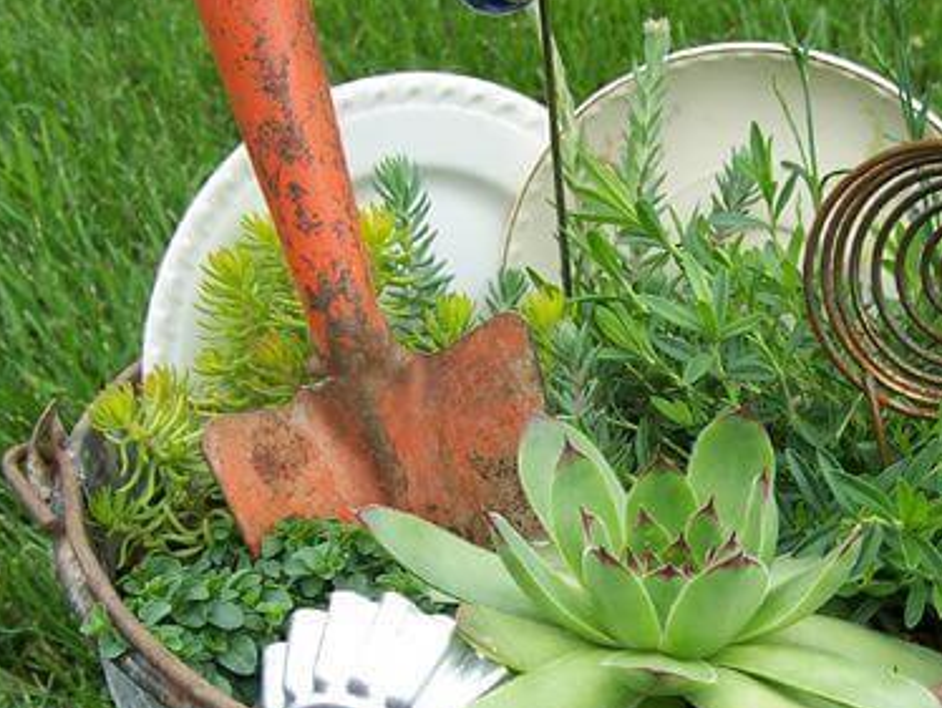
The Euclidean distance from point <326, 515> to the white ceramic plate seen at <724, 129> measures two hundred thirteen millimetres.
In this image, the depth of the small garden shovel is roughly seven hundred ninety-one millimetres.
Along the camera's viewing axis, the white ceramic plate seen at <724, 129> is nine hundred thirty millimetres out.
